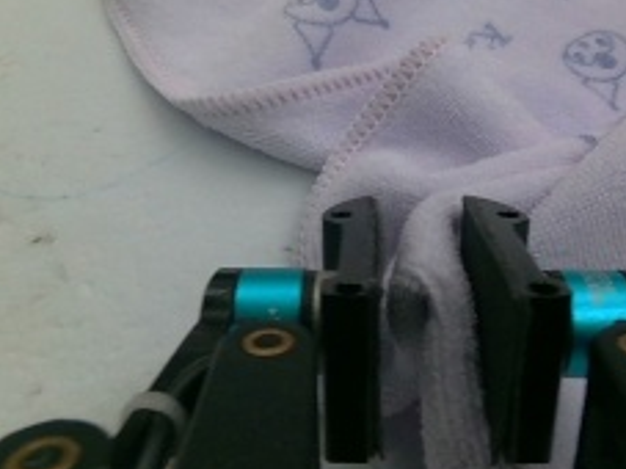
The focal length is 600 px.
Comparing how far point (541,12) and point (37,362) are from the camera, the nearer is point (37,362).
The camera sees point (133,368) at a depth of 125 mm.
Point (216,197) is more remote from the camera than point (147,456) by 82 mm.
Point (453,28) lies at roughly 165 mm from the camera.
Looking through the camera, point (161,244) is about 139 mm away.
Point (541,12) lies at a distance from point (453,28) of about 27 mm.
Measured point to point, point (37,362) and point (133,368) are 20 mm apart.
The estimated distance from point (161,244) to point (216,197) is 17 mm.
